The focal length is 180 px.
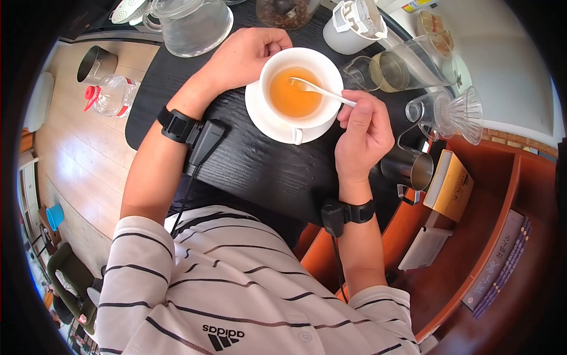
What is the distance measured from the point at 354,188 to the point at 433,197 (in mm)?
335

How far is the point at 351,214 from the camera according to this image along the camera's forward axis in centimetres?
28.7

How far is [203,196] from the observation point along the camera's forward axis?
1.280 ft

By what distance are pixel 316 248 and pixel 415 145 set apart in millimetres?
669

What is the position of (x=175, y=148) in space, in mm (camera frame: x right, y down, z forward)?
(-161, -48, 203)

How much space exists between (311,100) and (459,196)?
1.959 feet

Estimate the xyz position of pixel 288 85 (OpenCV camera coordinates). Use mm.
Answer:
(-9, -133, 220)

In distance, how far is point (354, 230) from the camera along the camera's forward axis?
306 mm

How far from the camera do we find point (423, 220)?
21.03 inches

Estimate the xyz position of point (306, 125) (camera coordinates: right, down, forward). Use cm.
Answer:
(1.4, -6.8, 20.3)

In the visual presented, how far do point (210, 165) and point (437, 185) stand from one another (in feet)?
1.814

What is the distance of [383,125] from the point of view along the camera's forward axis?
182 mm

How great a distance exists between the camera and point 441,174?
38.9cm

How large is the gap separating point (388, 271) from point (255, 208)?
19.32 inches

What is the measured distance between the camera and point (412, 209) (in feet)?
1.653

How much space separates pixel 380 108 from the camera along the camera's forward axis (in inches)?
6.80

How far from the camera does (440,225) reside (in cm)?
51.2
